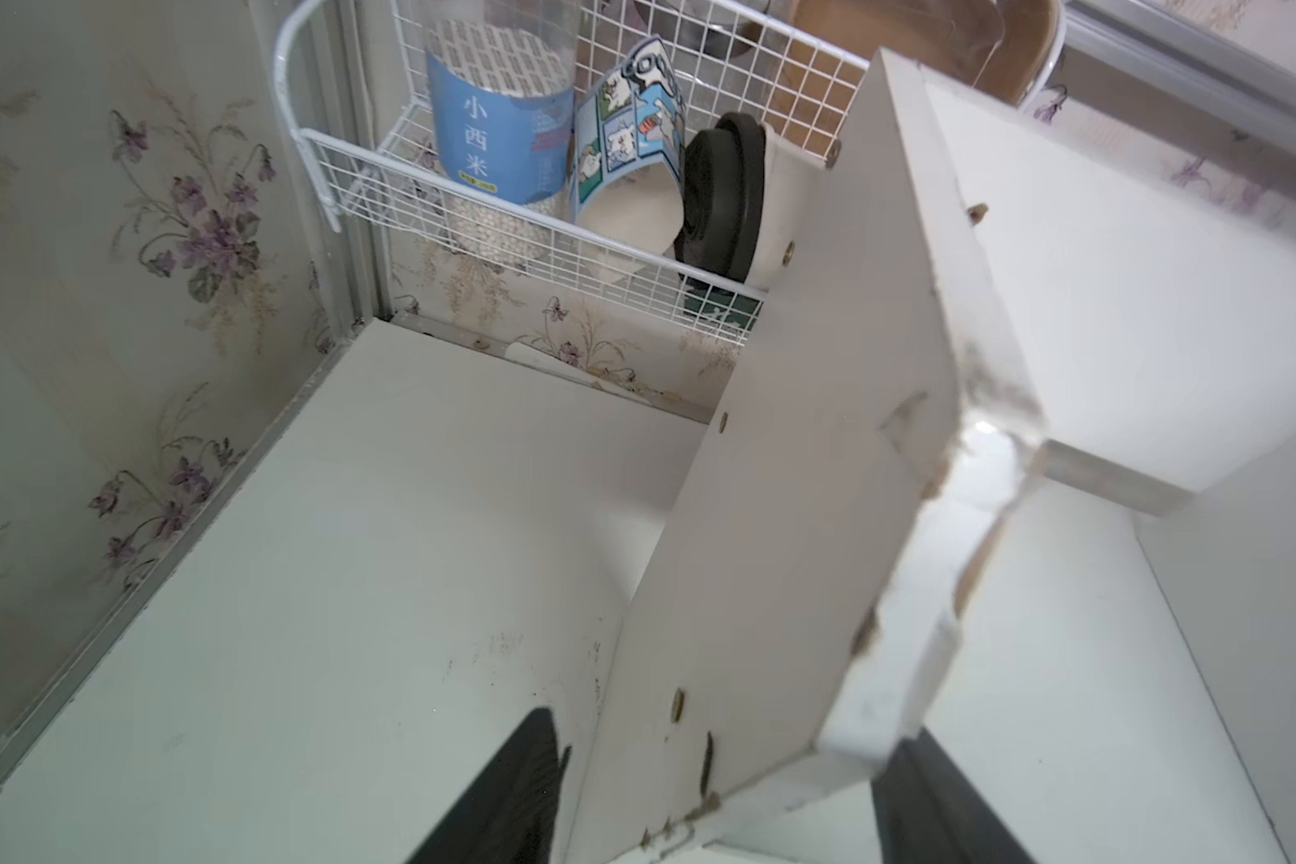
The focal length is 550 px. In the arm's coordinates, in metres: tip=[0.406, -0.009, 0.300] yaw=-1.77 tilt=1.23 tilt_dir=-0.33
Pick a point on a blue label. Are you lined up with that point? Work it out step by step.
Blue label: at (506, 137)
Where the gripper would land if lowered straight down: (721, 728)
Error right in the picture ≈ -0.087 m
Error up in the picture ≈ 0.209 m
Picture right, in the arm's axes = (cos(yaw), sin(yaw)) = (cos(-1.77), sin(-1.77)) = (-0.198, -0.980)
Picture up, in the arm's axes = (-sin(yaw), cos(yaw)) = (0.980, -0.198)
Move = error right × picture right + error up × picture up = -0.087 × (-0.198, -0.980) + 0.209 × (0.980, -0.198) = (0.222, 0.044) m
New position = tip + move = (0.406, -0.009) + (0.222, 0.044) = (0.628, 0.035) m
Length of the move = √(0.222² + 0.044²) = 0.226 m
Lined up (within 0.02 m)? 0.226 ≥ 0.02, so no
